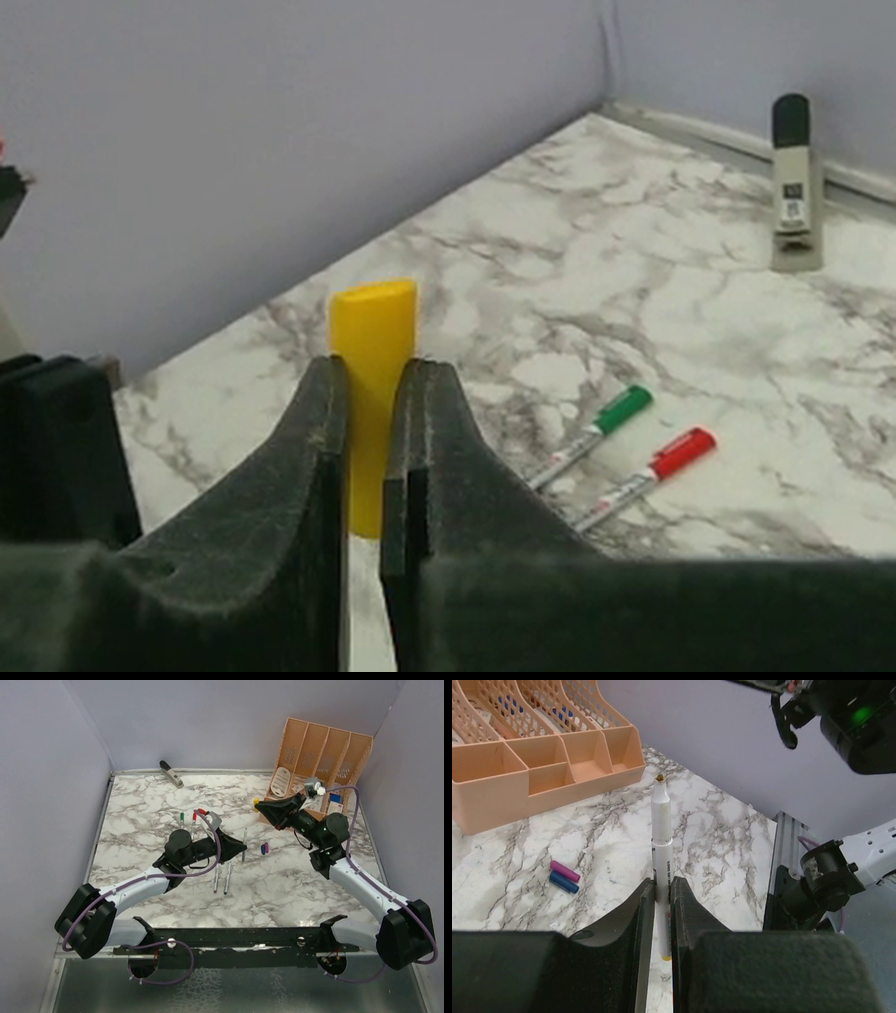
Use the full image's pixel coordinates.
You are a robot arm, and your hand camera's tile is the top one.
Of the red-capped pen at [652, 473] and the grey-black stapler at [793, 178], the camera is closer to the red-capped pen.
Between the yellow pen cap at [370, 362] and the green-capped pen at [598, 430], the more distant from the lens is the green-capped pen.
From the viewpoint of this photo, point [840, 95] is 70cm away.
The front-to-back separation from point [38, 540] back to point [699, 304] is 41cm.
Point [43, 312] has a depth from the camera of 76cm.
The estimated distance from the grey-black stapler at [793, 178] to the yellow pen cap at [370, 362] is 59cm.
